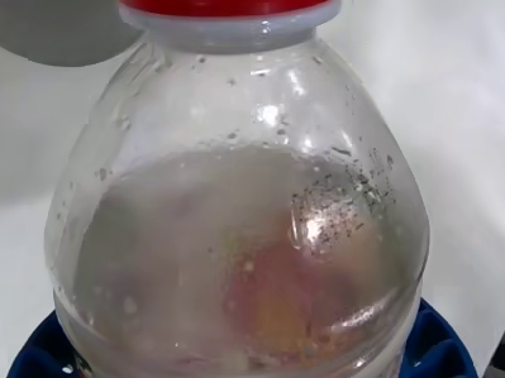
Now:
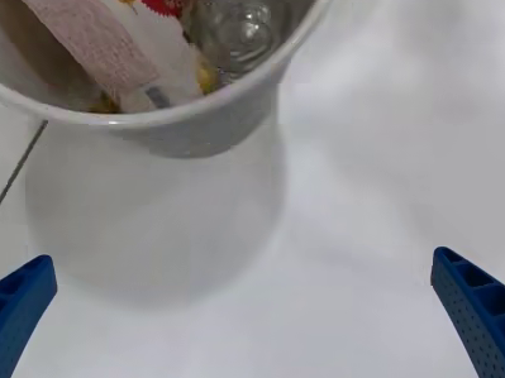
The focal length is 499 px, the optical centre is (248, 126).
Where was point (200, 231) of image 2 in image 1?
[20, 139]
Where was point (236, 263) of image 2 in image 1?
[48, 182]
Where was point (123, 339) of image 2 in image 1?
out of view
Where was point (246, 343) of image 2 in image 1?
[32, 265]
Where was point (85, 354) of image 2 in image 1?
out of view
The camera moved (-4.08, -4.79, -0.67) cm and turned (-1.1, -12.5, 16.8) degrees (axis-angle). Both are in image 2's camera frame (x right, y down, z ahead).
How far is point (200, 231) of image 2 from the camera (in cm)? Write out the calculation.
Same point in image 1: (20, 139)
Lens distortion: small
Without the rotation = (20, 139) rotated by (1.1, 12.5, -16.8) degrees = (151, 175)
Shift in y = 175 - 231 = -56 px
Pixels from centre = 175 - 126 = 49 px
Depth = (focal length · move down - pixels from centre · move ahead) / shift = (499 · (-4.79) - 49 · (-0.67)) / (-56) = (-2390.21 - (-32.83)) / (-56) = -2357.38 / (-56) = 42.1 cm
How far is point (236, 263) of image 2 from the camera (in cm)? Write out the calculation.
Same point in image 1: (48, 182)
Lens distortion: small
Without the rotation = (48, 182) rotated by (1.1, 12.5, -16.8) degrees = (186, 206)
Shift in y = 206 - 263 = -57 px
Pixels from centre = 206 - 126 = 80 px
Depth = (focal length · move down - pixels from centre · move ahead) / shift = (499 · (-4.79) - 80 · (-0.67)) / (-57) = (-2390.21 - (-53.6)) / (-57) = -2336.61 / (-57) = 41.0 cm
